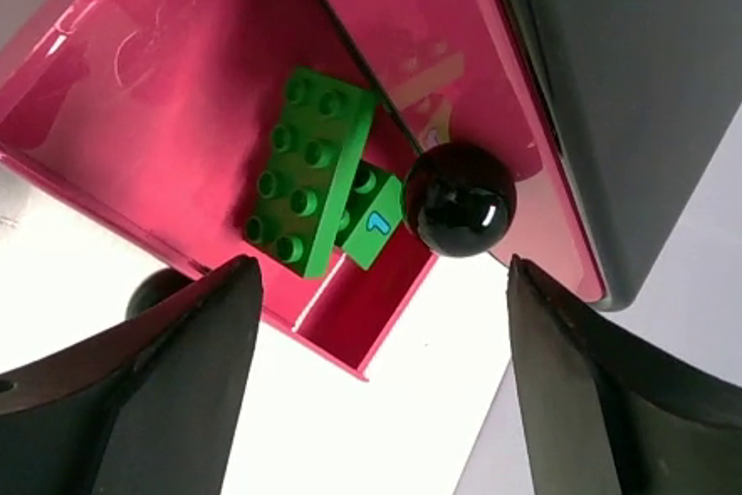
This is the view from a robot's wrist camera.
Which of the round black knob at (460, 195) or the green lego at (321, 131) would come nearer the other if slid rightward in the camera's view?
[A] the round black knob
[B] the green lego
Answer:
[B]
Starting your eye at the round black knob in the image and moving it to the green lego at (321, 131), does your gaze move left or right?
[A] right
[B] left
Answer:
[B]
